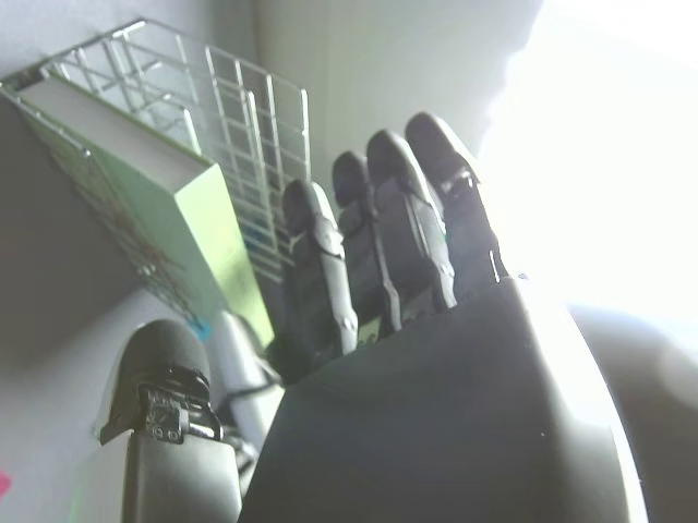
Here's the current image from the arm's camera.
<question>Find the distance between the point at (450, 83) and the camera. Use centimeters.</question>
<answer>39.3 cm</answer>
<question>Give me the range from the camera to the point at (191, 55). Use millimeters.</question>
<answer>336 mm</answer>
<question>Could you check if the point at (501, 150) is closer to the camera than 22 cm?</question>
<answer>No</answer>
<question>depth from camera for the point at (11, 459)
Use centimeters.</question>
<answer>36.9 cm</answer>
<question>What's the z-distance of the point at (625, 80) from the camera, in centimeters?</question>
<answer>34.3 cm</answer>
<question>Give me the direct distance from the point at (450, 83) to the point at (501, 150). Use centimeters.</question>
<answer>10.0 cm</answer>
